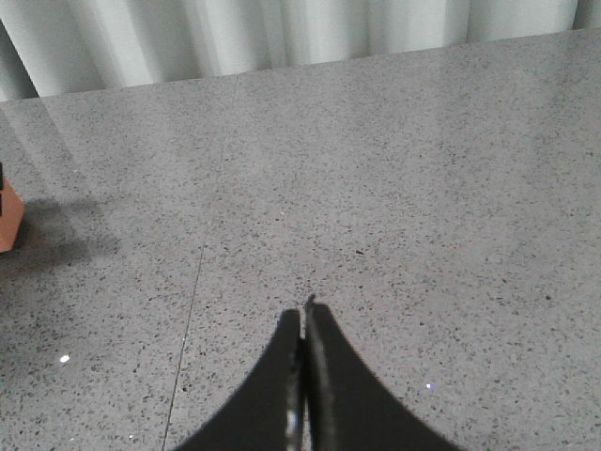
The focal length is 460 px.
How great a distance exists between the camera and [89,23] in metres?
0.610

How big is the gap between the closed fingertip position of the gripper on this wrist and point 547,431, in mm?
191

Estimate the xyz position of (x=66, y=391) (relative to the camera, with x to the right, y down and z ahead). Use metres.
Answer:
(-0.143, 0.109, 0.288)

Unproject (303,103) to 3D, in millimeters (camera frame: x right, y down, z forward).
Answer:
(7, -129, 541)

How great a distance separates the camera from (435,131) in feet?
1.519

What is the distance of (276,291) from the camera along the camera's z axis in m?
0.329

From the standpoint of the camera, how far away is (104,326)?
0.323m

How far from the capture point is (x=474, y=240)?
34.4cm

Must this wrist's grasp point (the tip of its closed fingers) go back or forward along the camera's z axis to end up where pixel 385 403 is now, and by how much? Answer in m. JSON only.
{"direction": "back", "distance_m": 0.044}

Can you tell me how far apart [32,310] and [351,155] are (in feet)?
0.976

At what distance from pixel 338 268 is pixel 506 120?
0.253 metres

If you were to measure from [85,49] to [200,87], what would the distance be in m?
0.180

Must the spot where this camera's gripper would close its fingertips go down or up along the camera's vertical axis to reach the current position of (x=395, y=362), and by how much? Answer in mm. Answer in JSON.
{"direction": "down", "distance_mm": 56}

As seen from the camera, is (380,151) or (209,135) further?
(209,135)

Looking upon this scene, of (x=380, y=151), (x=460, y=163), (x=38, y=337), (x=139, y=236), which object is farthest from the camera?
(x=380, y=151)

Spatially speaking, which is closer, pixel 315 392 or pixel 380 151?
pixel 315 392

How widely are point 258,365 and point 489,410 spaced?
0.212 meters

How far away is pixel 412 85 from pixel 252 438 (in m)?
0.533

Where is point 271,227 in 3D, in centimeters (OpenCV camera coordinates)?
(-2.1, 1.1, 38.1)

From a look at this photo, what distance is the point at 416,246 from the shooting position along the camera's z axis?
34.6cm

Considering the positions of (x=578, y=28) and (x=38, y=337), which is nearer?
(x=38, y=337)

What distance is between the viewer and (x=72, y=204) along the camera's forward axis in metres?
0.439

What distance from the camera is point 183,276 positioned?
351mm

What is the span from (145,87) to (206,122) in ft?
0.497

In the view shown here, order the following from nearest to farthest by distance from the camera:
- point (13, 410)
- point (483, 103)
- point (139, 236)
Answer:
point (13, 410) → point (139, 236) → point (483, 103)

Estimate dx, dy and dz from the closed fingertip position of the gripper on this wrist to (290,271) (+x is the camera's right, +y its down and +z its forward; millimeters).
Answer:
(-8, 10, 225)

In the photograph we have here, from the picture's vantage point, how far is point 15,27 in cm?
59.2
